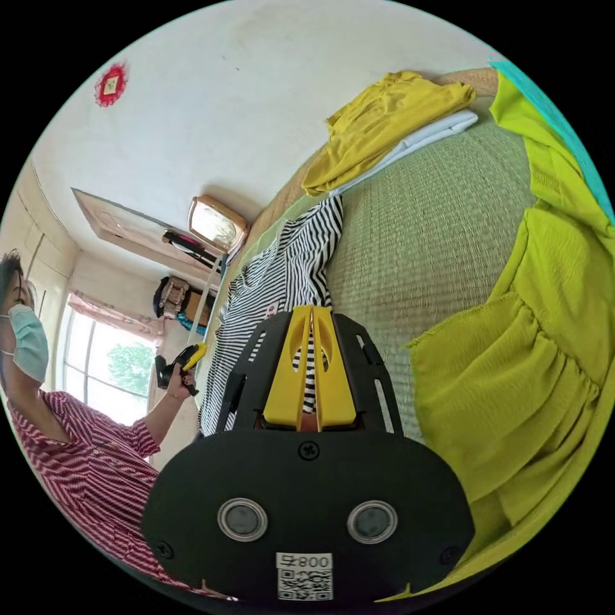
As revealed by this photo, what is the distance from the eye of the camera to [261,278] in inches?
16.28

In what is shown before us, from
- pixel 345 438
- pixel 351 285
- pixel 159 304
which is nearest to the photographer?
pixel 345 438

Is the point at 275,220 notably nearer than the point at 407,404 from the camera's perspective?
No

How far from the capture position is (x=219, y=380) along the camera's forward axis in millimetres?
477

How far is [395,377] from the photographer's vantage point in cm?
12.1

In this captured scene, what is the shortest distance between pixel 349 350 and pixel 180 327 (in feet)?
10.875

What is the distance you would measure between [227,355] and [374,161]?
0.539 m

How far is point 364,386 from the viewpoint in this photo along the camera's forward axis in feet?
0.229

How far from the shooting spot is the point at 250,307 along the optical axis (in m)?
0.432

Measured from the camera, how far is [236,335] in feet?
1.501

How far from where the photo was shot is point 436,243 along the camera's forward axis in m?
0.120

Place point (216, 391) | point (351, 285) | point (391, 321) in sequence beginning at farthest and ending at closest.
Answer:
point (216, 391) > point (351, 285) > point (391, 321)

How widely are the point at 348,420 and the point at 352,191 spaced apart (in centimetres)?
30.3

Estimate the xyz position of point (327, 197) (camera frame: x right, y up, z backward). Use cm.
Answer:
(3.3, 21.8, -29.9)

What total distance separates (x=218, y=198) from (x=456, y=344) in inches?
39.99

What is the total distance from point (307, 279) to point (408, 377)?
0.556 ft

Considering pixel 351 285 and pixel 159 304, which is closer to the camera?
pixel 351 285

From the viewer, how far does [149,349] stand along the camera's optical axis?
224.2 cm

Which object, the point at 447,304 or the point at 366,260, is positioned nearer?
the point at 447,304

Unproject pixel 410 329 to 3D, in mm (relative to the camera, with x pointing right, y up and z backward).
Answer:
(76, -12, -123)

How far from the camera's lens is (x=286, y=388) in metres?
0.069

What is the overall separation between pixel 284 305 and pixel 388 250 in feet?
0.596

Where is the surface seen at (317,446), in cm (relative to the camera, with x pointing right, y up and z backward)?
(0.2, -4.1, -4.6)
